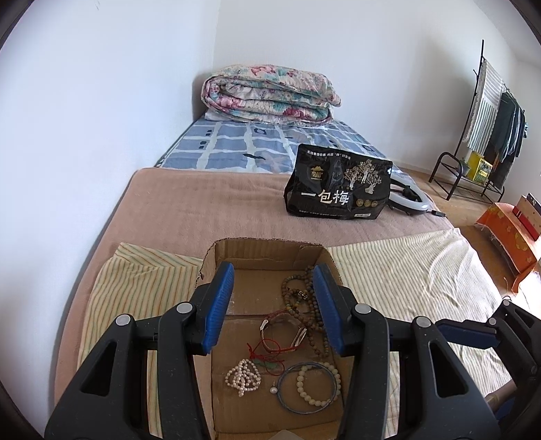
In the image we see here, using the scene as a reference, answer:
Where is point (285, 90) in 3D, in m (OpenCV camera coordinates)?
(0.075, -0.661, 0.947)

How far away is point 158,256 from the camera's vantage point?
1.013 ft

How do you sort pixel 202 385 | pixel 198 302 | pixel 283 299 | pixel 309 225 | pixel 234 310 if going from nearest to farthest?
1. pixel 198 302
2. pixel 202 385
3. pixel 234 310
4. pixel 283 299
5. pixel 309 225

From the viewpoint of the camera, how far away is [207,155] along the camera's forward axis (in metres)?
0.660

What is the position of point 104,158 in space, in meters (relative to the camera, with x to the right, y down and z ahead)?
(-0.339, -0.121, 0.324)

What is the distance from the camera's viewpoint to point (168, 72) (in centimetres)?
53.5

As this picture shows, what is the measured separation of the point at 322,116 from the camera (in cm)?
106.0

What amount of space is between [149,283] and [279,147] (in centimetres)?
65.7

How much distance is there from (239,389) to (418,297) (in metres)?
0.338

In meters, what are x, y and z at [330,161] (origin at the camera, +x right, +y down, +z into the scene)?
(0.121, -0.117, 0.407)

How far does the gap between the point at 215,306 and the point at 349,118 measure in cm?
178.8

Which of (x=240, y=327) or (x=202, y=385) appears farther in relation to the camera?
(x=240, y=327)

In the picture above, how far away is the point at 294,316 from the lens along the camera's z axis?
0.255m

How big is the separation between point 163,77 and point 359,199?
2.251 ft

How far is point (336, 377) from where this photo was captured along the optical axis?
0.654 feet

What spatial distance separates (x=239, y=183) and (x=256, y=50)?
1.238m

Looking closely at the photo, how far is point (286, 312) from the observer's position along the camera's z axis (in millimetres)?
257

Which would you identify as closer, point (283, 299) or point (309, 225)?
point (283, 299)

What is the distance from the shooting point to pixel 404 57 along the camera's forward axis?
3.636ft

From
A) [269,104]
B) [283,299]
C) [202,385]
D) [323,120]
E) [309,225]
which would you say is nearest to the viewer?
[202,385]

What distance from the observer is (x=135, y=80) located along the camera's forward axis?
1.167 ft

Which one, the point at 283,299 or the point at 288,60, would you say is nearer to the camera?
the point at 283,299

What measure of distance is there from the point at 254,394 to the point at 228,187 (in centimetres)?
42.8
